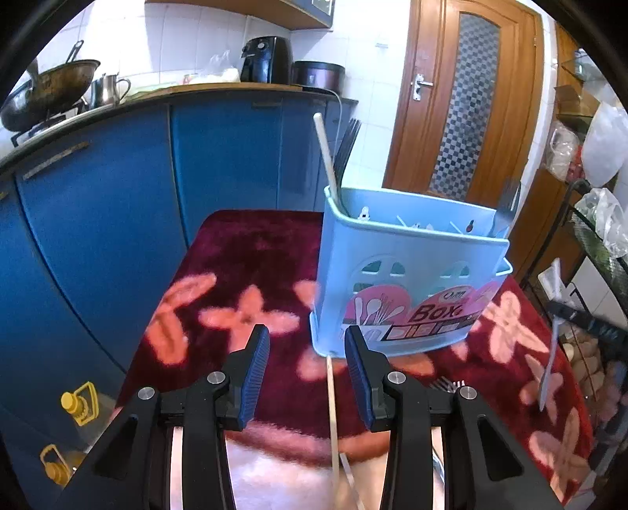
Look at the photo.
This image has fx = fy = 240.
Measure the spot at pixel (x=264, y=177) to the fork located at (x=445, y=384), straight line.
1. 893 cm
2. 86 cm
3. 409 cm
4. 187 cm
2

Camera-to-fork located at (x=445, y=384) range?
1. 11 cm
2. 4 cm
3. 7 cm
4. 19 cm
4

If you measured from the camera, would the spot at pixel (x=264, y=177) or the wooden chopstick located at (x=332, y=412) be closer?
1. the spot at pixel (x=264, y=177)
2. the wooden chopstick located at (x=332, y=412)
2

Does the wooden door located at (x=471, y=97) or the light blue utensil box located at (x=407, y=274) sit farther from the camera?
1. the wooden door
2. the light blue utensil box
1

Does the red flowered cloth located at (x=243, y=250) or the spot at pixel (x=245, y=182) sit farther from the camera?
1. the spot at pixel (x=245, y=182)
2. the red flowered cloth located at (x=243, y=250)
1

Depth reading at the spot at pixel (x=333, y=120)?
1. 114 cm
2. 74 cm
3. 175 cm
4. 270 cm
1

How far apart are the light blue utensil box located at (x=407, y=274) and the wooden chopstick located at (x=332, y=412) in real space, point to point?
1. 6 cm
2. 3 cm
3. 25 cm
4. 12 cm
4

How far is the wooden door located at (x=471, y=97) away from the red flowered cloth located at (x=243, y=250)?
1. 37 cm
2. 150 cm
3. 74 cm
2

